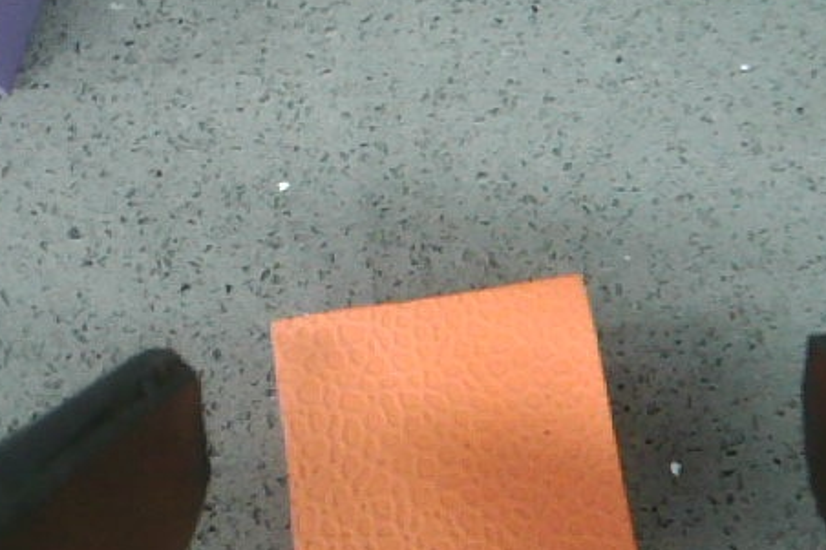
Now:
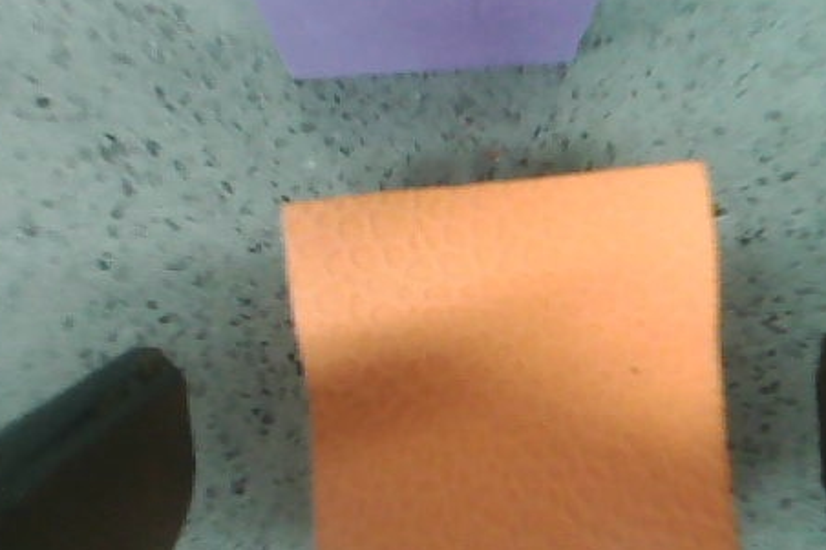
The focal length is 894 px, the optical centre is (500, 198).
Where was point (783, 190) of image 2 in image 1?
[138, 230]
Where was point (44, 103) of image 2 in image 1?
out of view
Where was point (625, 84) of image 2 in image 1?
[44, 119]
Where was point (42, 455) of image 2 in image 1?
on the gripper
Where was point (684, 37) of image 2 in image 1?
[109, 95]
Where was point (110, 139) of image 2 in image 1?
out of view
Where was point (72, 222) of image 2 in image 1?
out of view
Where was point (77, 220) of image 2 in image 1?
out of view
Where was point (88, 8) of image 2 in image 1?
out of view
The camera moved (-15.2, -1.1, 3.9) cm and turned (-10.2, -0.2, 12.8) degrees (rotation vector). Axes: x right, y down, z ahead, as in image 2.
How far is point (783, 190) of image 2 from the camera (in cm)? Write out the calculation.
In image 1: (138, 230)
Lens distortion: small
Corrected for the turn = (138, 230) rotated by (10.2, 0.2, -12.8) degrees = (139, 151)
Disparity in x = 139 - 783 = -644 px
Pixels from centre = 139 - 500 = -361 px
Depth = (focal length · move right - pixels from centre · move ahead) / disparity = (894 · (-15.2) - (-361) · 3.9) / (-644) = (-13588.8 - (-1407.9)) / (-644) = -12180.9 / (-644) = 18.9 cm
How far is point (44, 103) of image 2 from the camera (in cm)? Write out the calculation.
In image 1: out of view, so can't triangulate
Depth ≈ 18.6 cm
